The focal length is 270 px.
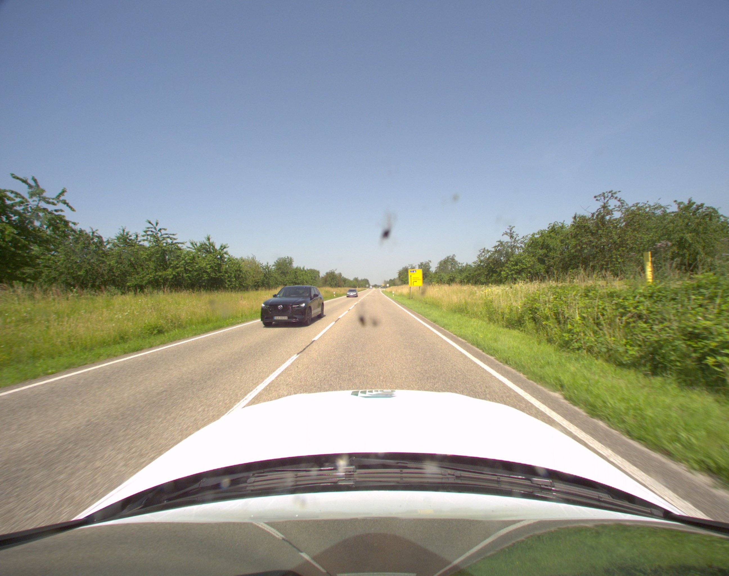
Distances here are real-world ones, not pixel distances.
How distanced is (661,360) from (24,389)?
33.5 ft

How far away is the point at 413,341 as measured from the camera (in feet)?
25.8

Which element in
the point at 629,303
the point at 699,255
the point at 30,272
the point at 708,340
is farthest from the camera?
the point at 699,255

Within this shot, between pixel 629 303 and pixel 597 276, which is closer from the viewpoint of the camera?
pixel 629 303

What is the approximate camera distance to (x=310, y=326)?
10986 mm

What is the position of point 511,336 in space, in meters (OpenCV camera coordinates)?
(4.14, 1.44, 7.98)

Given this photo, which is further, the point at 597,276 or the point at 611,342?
the point at 597,276

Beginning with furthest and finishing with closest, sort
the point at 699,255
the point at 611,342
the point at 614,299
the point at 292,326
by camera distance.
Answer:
the point at 699,255 > the point at 292,326 > the point at 614,299 > the point at 611,342

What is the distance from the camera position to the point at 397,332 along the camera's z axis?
30.6 feet

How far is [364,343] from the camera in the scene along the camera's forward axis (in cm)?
758

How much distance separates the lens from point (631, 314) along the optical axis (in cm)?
562

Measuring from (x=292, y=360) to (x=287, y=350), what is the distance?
1.02 meters

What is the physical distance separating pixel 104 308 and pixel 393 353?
12.1 meters

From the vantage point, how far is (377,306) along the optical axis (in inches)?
895

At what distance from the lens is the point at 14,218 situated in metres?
13.6

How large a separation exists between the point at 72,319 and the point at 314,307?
7647 millimetres

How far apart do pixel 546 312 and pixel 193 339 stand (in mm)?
10591

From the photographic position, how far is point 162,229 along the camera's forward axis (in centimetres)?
2554

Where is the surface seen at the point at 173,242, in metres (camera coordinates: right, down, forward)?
(-19.16, -4.21, 26.73)

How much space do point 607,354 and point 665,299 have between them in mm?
1361

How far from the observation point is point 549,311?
24.7 feet

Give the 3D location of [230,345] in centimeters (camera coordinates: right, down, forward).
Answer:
(-390, 162, 763)

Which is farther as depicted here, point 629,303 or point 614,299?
point 614,299
